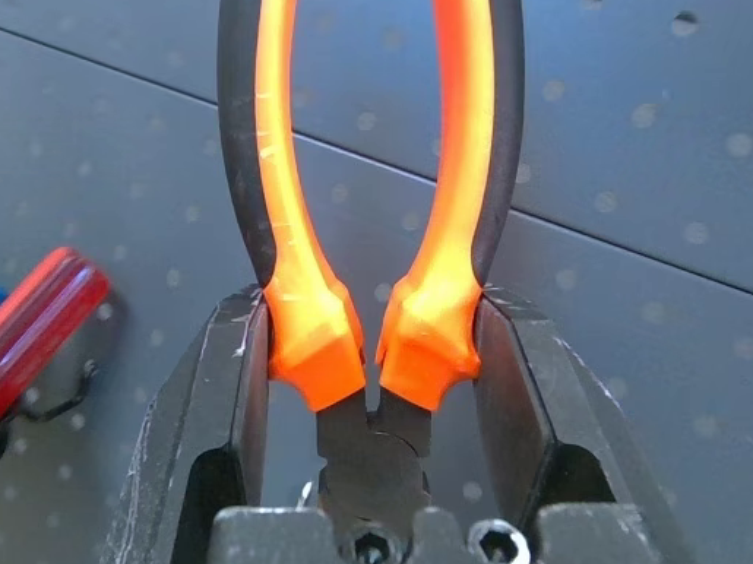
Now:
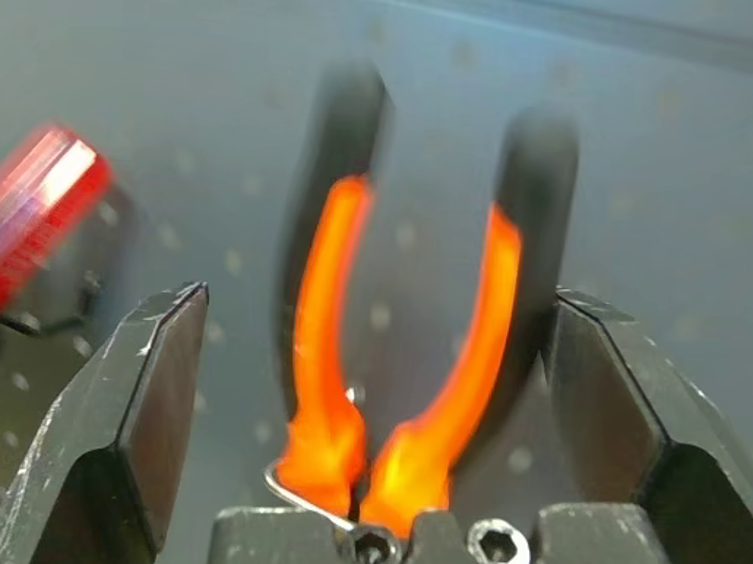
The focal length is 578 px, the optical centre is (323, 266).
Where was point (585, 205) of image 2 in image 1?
hidden
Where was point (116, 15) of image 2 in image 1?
[117, 145]
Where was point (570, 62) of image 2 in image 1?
hidden
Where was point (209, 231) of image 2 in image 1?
[193, 334]
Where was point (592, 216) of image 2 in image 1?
hidden
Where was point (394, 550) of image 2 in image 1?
on the gripper
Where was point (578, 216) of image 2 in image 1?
hidden
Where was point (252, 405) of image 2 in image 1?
hidden
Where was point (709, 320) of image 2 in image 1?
hidden
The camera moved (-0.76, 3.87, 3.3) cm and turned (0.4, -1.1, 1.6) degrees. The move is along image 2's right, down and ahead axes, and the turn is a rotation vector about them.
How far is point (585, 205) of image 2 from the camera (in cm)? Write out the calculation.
Same point in image 1: hidden, so can't triangulate
Estimated depth ~ 14.2 cm
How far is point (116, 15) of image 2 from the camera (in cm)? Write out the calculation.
Same point in image 1: (117, 145)
Lens distortion: small
Corrected for the turn = (117, 145) rotated by (-0.4, 1.1, -1.6) degrees = (126, 156)
Parallax in y = 156 - 15 = 141 px
Pixels from centre = 156 - 266 = -110 px
Depth = (focal length * move down - pixels from centre * move ahead) / parallax = (578 * 3.87 - (-110) * 3.3) / 141 = (2236.86 - (-363)) / 141 = 2599.86 / 141 = 18.4 cm
